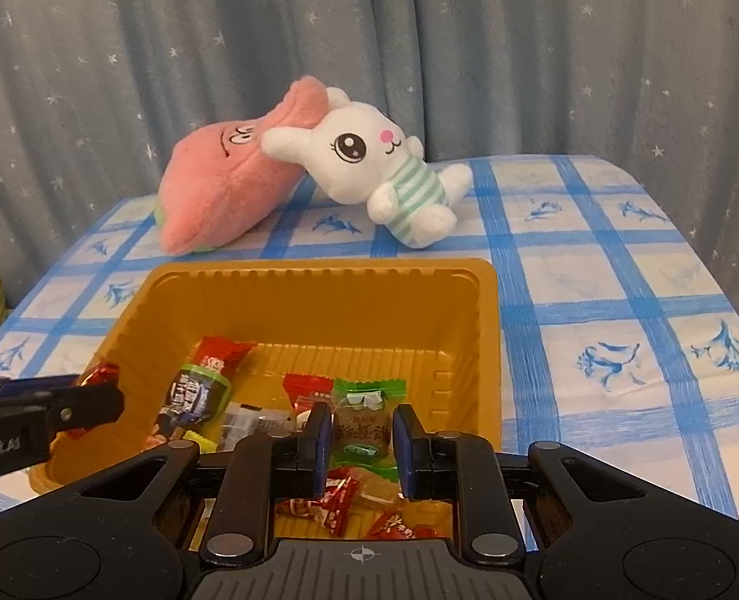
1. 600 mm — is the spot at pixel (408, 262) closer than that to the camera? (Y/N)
Y
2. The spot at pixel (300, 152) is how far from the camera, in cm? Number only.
38.9
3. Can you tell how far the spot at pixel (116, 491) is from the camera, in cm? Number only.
6.9
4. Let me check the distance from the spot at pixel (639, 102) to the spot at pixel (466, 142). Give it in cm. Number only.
29.9
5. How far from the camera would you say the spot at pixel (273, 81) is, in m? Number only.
0.665
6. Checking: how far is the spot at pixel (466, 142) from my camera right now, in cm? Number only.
61.8
